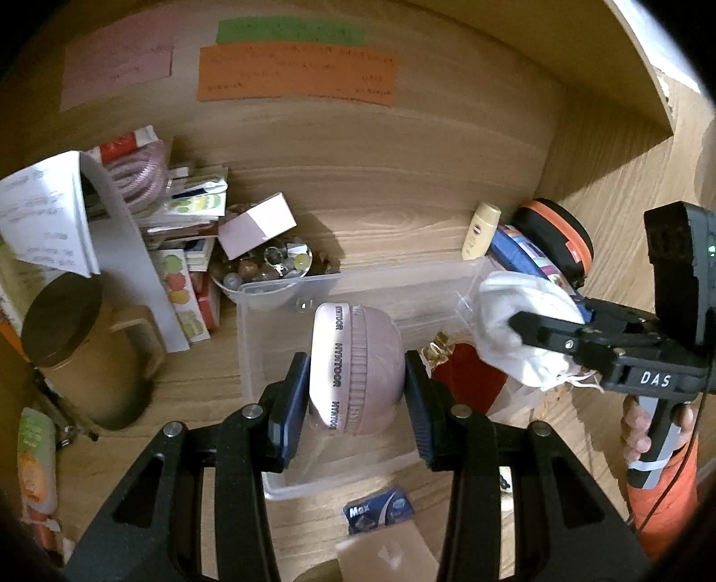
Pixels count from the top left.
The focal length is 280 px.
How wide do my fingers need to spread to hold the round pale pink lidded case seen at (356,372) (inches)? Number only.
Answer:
1.4
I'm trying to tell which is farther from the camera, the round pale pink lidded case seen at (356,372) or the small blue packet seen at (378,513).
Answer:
small blue packet
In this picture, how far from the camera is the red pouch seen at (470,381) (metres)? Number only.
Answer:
0.225
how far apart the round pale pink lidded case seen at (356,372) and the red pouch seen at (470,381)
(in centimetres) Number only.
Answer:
17.6
